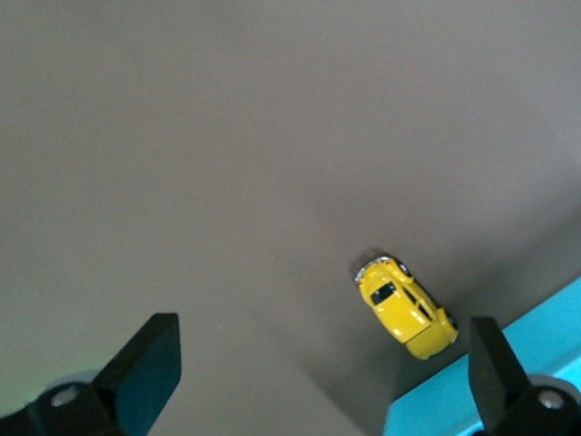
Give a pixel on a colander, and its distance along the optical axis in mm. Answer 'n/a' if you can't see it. n/a
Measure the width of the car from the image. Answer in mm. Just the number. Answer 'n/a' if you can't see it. 51
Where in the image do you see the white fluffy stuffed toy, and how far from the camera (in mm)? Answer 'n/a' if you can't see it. n/a
